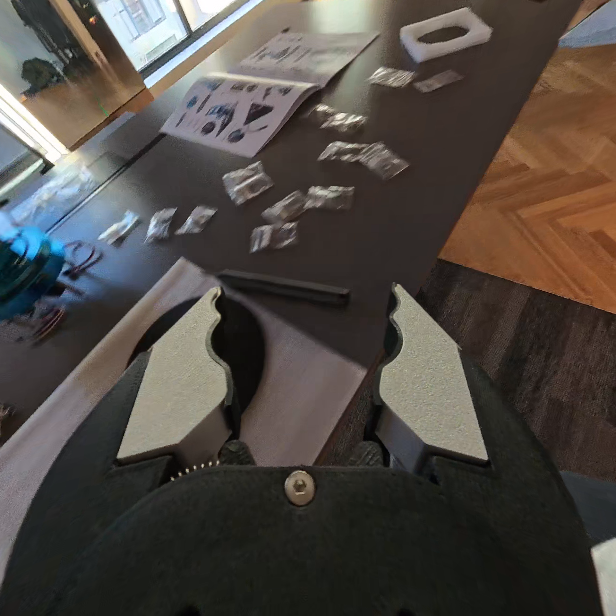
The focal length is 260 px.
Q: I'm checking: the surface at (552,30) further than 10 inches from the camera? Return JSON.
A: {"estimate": true}
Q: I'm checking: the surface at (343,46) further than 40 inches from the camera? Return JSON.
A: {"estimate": false}
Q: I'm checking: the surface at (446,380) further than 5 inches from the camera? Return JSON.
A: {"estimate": false}
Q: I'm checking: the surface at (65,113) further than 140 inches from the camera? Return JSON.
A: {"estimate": false}
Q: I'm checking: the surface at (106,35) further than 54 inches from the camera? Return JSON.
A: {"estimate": true}
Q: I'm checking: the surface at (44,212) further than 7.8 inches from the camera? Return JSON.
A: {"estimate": true}
